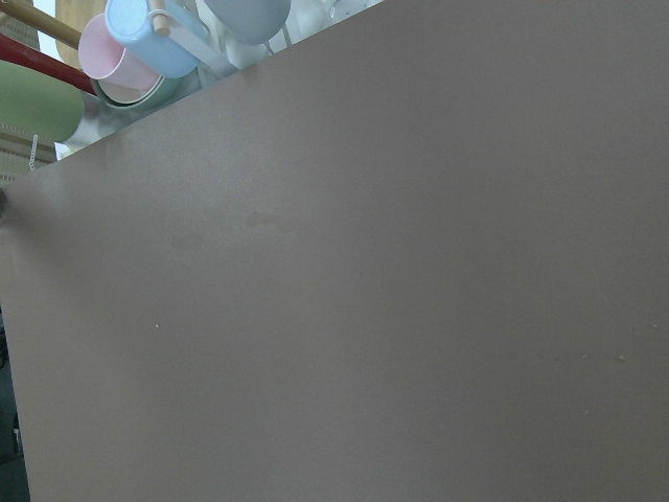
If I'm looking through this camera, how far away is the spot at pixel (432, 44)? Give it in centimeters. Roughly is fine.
41
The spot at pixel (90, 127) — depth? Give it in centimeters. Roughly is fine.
61
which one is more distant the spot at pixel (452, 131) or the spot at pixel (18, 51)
spot at pixel (18, 51)
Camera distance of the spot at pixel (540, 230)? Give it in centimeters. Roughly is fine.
37
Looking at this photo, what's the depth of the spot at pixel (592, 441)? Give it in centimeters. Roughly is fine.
35
